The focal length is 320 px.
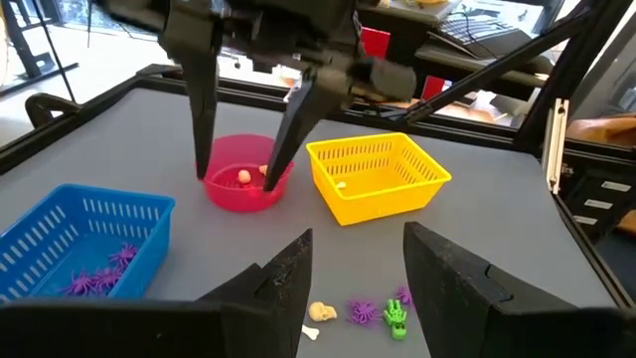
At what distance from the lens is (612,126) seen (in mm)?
928

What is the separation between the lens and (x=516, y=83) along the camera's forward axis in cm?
76.9

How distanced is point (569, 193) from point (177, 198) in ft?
2.21

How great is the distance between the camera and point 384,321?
0.957 ft

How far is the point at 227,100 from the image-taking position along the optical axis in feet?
1.99

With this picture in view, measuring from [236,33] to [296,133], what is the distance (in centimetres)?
6.5

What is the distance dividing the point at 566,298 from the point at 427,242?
357mm

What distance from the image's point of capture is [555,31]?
0.46 meters

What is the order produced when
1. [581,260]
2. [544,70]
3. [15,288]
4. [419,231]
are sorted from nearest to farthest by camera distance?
[419,231] < [15,288] < [581,260] < [544,70]

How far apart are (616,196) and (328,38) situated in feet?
2.24

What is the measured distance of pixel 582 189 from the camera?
0.59 metres

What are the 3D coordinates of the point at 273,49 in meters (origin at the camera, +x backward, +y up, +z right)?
(-0.179, 0.074, -0.026)

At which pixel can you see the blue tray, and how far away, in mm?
(80, 239), 319 mm

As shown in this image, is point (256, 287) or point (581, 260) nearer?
point (256, 287)

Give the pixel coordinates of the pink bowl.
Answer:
(243, 184)

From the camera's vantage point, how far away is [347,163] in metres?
0.45

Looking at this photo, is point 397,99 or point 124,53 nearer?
point 397,99

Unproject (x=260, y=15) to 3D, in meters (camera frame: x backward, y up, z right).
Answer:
(-0.166, 0.086, -0.031)

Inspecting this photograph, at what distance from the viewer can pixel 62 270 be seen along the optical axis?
0.958 feet
